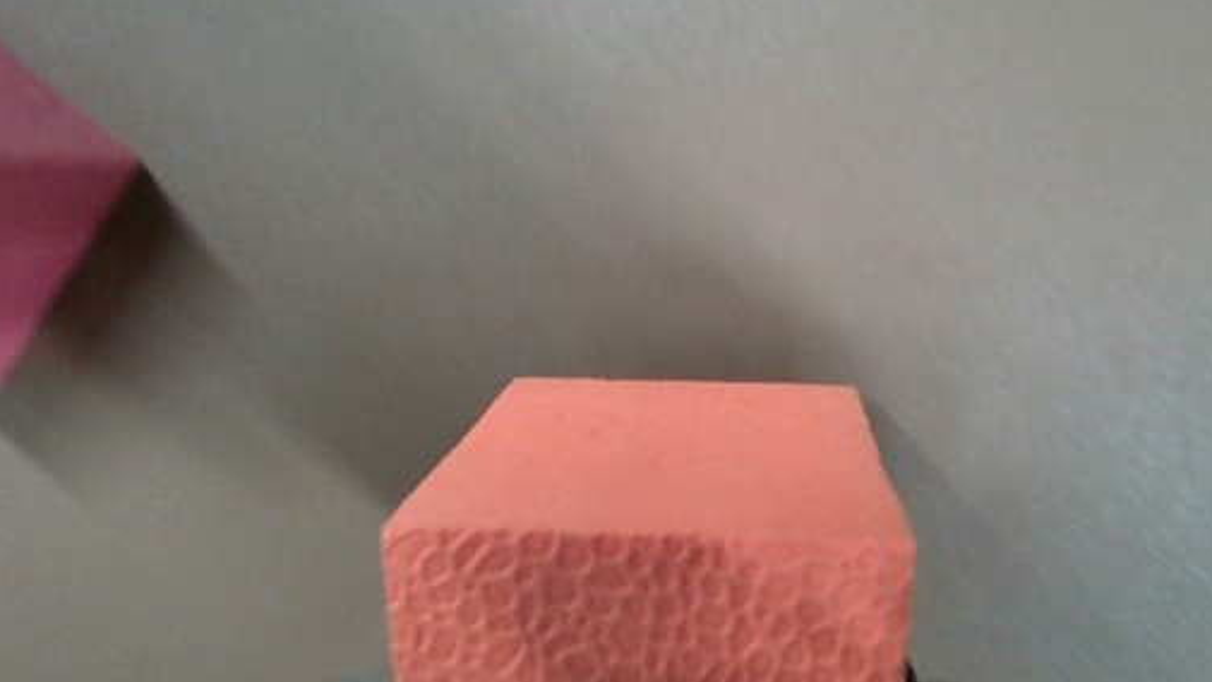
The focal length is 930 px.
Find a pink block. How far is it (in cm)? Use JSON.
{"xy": [44, 176], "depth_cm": 16.3}
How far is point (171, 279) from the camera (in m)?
0.19
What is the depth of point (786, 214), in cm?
17.4
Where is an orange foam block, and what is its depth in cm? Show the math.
Position in the image: (646, 579)
Edge pixels: (392, 626), (908, 626)
Apparent size = 908 − 392 = 516 px
True size ≈ 5.9 cm
Distance from the camera = focal length × true size / apparent size = 930 × 5.9 / 516 = 10.6 cm
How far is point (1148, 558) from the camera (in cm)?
17.9
